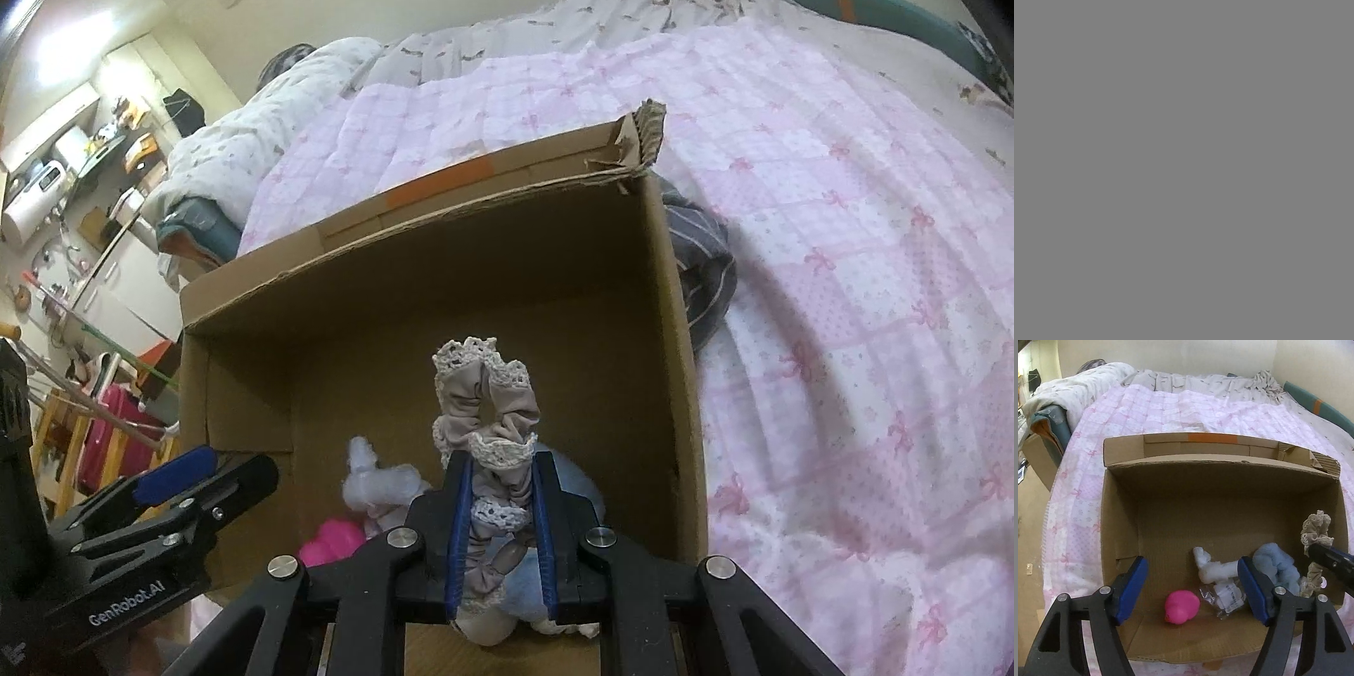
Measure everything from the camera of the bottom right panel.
Judging from the image, how far is the crinkled packet at 1227,598 from the spot at pixel 1156,425?
a: 19.8 inches
b: 7.4 inches
c: 12.1 inches
a
Find the distance between the spot at pixel 1063,454 and the spot at pixel 1076,528.
a: 5.9 inches
b: 10.2 inches
b
I'm checking: the crinkled packet at 1227,598 further than 5 inches from the camera?
a: Yes
b: No
a
what depth is the spot at pixel 1291,465 at
a: 0.5 inches
b: 2.4 inches
c: 5.4 inches
d: 1.1 inches
c
How much more distant than the spot at pixel 1229,525 is the spot at pixel 1156,425?
a: 9.8 inches
b: 3.4 inches
c: 5.8 inches
a
How long would a straight line from the spot at pixel 1317,466 to the spot at pixel 1229,525 be?
a: 4.3 inches
b: 6.7 inches
c: 2.7 inches
b
